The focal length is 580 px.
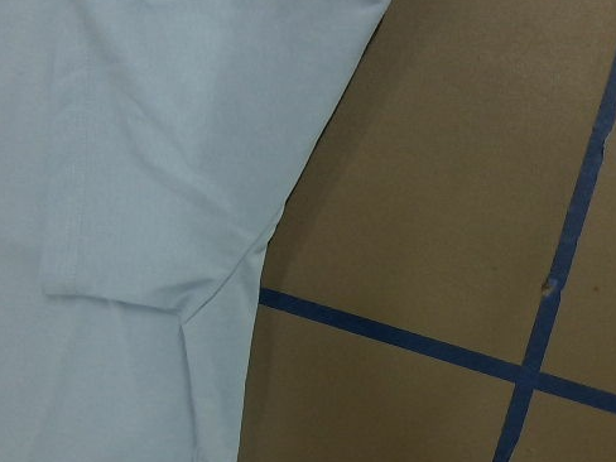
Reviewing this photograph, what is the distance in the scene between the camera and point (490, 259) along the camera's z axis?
1.041 feet

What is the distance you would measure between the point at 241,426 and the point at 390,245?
0.132m

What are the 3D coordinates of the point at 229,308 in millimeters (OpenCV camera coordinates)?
(-44, 44, 330)

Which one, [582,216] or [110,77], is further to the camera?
[110,77]

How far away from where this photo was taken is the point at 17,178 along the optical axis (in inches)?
13.93

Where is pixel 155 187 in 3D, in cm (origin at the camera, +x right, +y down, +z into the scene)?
(-8.7, -2.5, 34.1)

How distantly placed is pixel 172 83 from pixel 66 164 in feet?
0.256

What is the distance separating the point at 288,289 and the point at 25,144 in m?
0.178

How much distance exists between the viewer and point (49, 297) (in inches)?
13.59

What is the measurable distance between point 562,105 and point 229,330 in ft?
0.733

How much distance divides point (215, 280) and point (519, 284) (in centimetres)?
16.9

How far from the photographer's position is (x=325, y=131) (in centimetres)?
33.5

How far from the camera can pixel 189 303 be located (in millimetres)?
334

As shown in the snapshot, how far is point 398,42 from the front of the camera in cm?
33.2

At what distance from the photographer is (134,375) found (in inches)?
13.29

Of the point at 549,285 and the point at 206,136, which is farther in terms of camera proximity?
the point at 206,136

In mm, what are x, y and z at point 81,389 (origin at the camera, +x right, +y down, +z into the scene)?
(-130, 91, 342)

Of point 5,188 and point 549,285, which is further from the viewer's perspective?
point 5,188

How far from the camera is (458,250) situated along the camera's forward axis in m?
0.320

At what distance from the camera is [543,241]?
0.314 m

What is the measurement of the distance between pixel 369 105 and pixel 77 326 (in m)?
0.210
